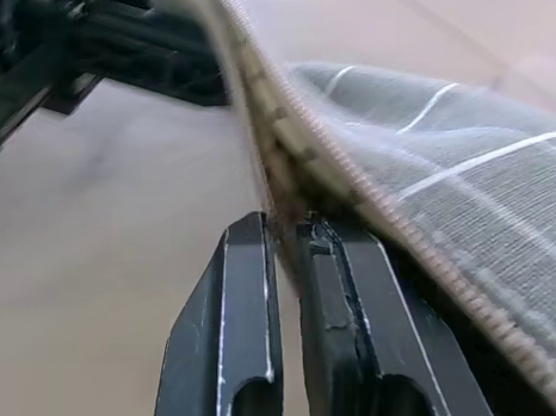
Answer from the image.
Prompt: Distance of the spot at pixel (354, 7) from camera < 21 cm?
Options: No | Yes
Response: No

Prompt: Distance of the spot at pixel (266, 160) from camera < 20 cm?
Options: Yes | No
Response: Yes

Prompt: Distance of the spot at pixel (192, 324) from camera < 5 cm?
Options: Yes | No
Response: No

